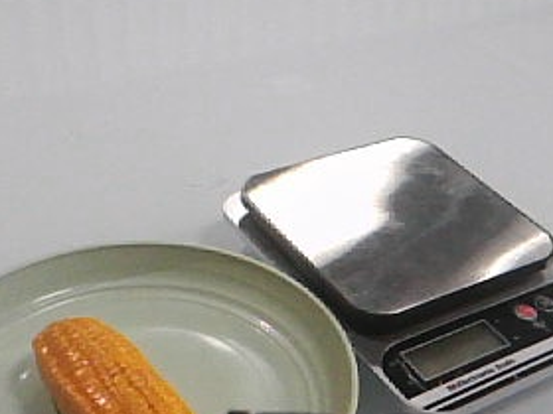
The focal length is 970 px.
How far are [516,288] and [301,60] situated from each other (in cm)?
34.1

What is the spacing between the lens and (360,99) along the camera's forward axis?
2.396 feet

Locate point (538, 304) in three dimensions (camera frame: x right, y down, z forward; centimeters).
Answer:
(13.6, 5.1, 49.3)

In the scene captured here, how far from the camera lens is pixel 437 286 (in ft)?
1.58

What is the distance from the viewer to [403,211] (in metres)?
0.54

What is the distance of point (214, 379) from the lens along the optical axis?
0.46m

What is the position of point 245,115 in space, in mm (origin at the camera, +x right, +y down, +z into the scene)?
(-21, -65, 701)

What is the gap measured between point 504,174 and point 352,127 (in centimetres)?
11.5

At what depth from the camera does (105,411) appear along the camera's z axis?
1.292ft

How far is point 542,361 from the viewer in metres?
0.46

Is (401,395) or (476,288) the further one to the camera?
(476,288)

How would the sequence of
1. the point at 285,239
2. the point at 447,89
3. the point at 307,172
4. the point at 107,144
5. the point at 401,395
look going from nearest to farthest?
the point at 401,395 < the point at 285,239 < the point at 307,172 < the point at 107,144 < the point at 447,89

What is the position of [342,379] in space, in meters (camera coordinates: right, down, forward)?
(0.030, 0.079, 0.440)

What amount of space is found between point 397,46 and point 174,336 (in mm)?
412

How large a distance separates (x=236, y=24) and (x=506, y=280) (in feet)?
1.36

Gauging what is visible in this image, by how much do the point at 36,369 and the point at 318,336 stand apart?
133 mm

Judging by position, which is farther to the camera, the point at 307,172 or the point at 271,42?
the point at 271,42

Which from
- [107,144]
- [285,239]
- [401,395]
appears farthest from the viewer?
[107,144]

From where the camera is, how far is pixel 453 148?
0.68 meters

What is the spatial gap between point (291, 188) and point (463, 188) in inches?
3.95

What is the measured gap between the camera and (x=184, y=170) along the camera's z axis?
63.4cm

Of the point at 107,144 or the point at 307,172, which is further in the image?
the point at 107,144

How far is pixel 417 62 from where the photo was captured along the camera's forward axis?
0.79 m
